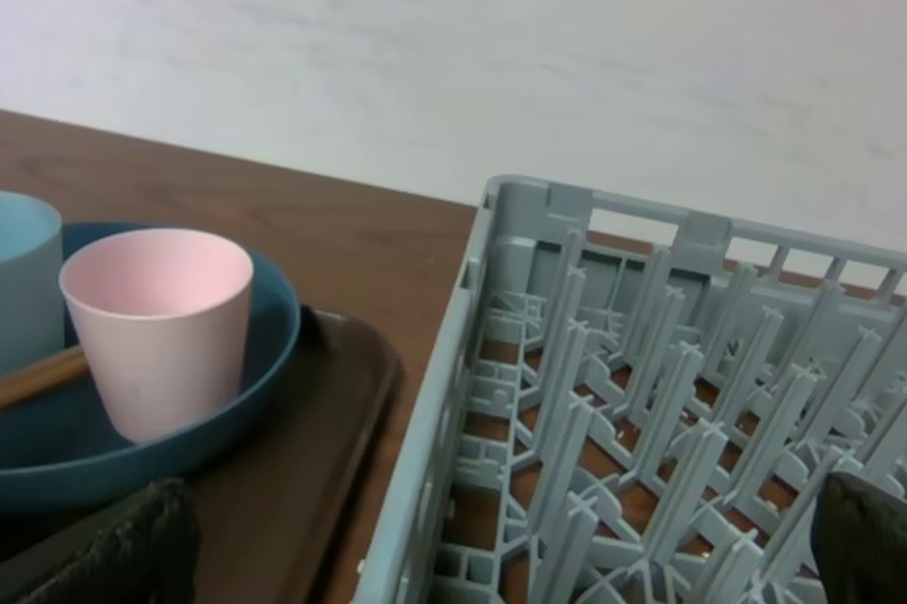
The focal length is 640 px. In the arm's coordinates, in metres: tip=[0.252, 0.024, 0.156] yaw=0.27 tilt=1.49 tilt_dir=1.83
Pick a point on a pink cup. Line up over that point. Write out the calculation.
Pink cup: at (159, 321)
Spot straight below the gripper: below the image
Error right in the image ≈ -0.121 m
Error up in the image ≈ 0.141 m
Image right, in the arm's axes = (cos(yaw), sin(yaw)) = (cos(0.27), sin(0.27)) = (0.964, 0.267)
Image up, in the arm's axes = (-sin(yaw), cos(yaw)) = (-0.267, 0.964)
Move = error right * image right + error up * image up = -0.121 * (0.964, 0.267) + 0.141 * (-0.267, 0.964) = (-0.154, 0.104) m
Goal = tip + move = (0.252, 0.024) + (-0.154, 0.104) = (0.098, 0.128) m
Length of the move = sqrt((-0.154)^2 + 0.104^2) = 0.186 m
Already lined up (within 0.02 m)? 0.186 >= 0.02, so no
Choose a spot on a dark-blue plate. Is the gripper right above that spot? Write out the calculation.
Dark-blue plate: at (272, 331)
Spot straight below the gripper: below the image
Error right in the image ≈ -0.101 m
Error up in the image ≈ 0.217 m
Image right, in the arm's axes = (cos(yaw), sin(yaw)) = (cos(0.27), sin(0.27)) = (0.964, 0.267)
Image up, in the arm's axes = (-sin(yaw), cos(yaw)) = (-0.267, 0.964)
Move = error right * image right + error up * image up = -0.101 * (0.964, 0.267) + 0.217 * (-0.267, 0.964) = (-0.155, 0.182) m
Goal = tip + move = (0.252, 0.024) + (-0.155, 0.182) = (0.097, 0.206) m
Length of the move = sqrt((-0.155)^2 + 0.182^2) = 0.239 m
Lined up (within 0.02 m)? 0.239 >= 0.02, so no
